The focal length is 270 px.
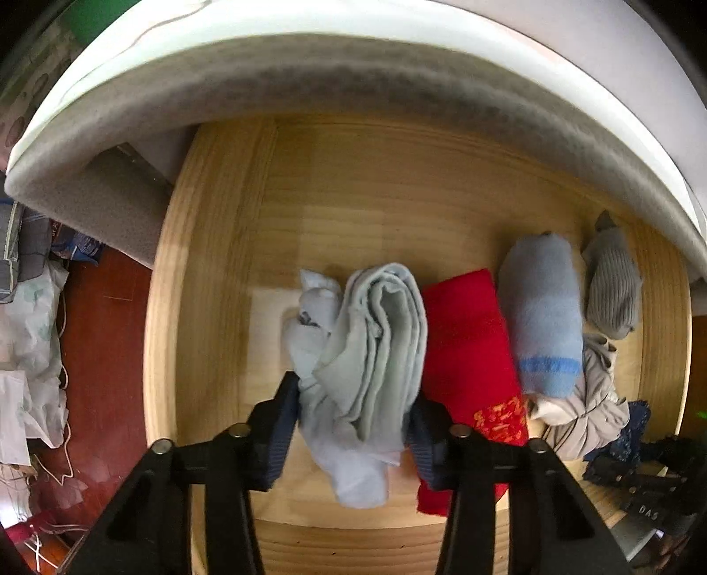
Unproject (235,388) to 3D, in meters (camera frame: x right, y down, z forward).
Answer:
(-0.068, 0.049, 0.145)

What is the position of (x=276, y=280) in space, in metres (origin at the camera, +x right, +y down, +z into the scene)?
(-0.043, -0.014, 0.156)

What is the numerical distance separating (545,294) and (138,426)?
857mm

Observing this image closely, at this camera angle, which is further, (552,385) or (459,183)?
(459,183)

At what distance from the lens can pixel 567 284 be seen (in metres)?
0.120

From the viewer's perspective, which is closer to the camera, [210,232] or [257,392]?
[210,232]

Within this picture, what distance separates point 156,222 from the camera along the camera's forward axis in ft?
0.312

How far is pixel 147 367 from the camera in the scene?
7.5 centimetres

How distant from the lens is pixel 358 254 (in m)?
0.160

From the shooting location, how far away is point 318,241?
160mm

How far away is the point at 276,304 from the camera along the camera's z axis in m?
0.154

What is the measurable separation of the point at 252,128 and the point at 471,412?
0.190m

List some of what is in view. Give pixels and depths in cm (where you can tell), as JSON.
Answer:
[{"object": "rolled light blue sock", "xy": [544, 318], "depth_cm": 11.8}, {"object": "red cloth", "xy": [469, 350], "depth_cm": 10.9}, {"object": "wooden drawer", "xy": [212, 266], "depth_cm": 11.4}, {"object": "red floor", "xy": [102, 354]}]

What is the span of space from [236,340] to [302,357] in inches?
2.50

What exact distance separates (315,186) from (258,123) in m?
0.058

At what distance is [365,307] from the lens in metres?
0.100

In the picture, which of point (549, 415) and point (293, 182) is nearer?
point (549, 415)

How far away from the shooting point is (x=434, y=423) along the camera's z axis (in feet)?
0.274
